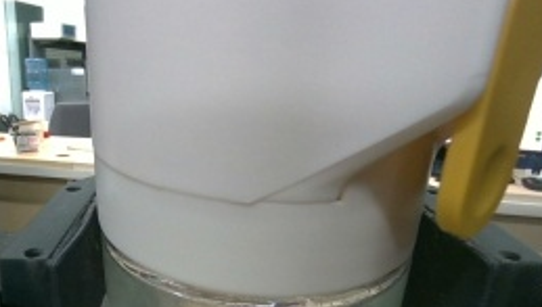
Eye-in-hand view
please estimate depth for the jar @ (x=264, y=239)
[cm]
Looks like 6.1 cm.

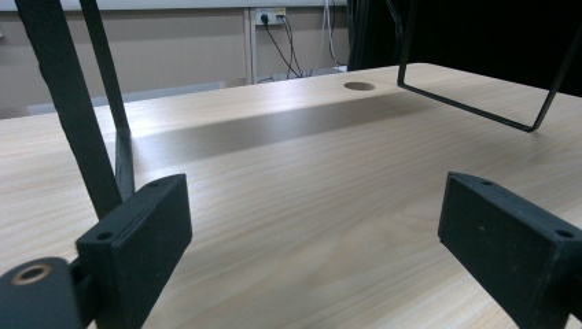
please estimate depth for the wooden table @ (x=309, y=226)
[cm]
Looks like 21.6 cm.

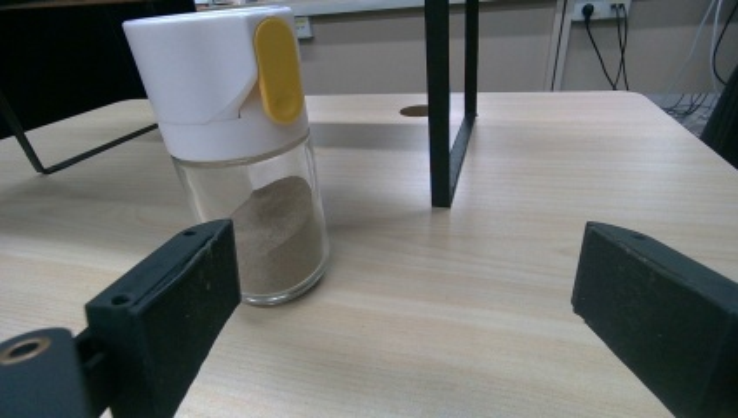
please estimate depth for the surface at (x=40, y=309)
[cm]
Looks like 22.9 cm.

